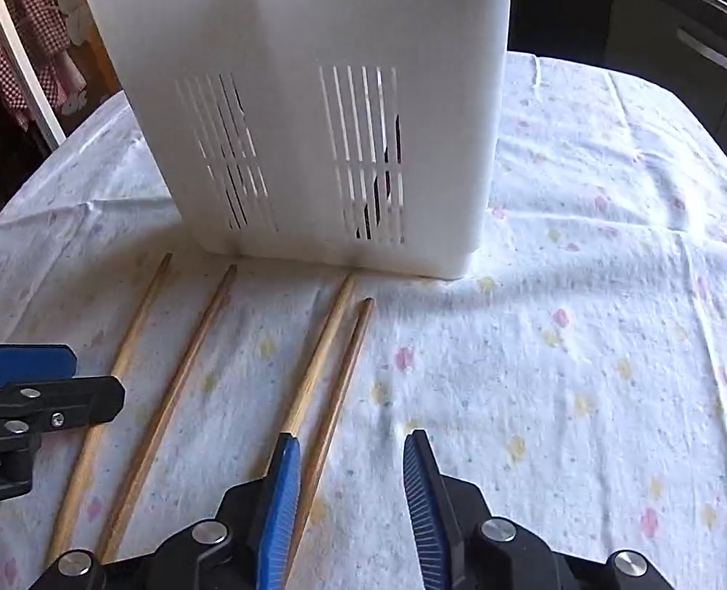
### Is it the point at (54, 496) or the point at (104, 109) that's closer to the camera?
point at (54, 496)

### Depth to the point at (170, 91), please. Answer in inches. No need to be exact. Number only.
5

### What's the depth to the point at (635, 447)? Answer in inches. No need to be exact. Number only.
5

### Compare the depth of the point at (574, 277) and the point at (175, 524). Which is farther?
point at (574, 277)

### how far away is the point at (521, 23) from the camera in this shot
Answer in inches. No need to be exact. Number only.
48

